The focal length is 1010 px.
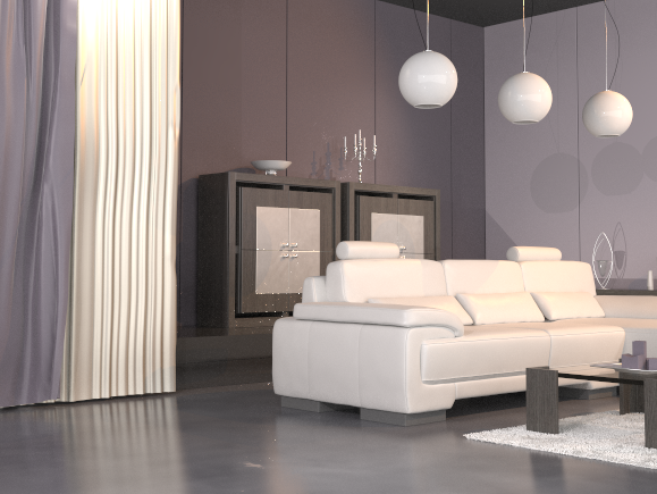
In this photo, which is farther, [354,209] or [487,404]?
[354,209]

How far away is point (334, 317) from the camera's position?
16.0 ft

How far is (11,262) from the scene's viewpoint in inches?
190

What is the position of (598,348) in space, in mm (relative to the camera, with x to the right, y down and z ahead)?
(1464, 546, 5578)

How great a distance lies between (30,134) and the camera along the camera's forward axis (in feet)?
16.1

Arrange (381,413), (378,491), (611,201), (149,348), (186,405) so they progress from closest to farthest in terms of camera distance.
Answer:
(378,491)
(381,413)
(186,405)
(149,348)
(611,201)

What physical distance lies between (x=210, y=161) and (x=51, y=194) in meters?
2.39

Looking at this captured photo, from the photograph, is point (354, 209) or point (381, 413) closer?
point (381, 413)

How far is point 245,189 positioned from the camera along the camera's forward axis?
275 inches

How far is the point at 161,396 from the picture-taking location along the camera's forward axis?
5.52 meters

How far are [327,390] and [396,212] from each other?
132 inches

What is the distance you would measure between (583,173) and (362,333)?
15.2 ft

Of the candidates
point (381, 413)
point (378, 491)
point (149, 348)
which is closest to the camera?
point (378, 491)

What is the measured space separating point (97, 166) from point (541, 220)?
4.88 meters

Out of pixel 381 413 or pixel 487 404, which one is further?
pixel 487 404

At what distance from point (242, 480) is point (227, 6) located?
4.81 m

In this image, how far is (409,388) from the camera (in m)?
4.55

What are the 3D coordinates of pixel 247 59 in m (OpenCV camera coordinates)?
(-0.61, -1.42, 7.54)

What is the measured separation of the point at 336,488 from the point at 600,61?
6.30 m

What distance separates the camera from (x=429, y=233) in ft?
27.3

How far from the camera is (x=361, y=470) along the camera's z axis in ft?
11.7

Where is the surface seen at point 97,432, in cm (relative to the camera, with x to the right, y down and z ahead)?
(-100, 80, 432)

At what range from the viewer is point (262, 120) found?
7.63 m
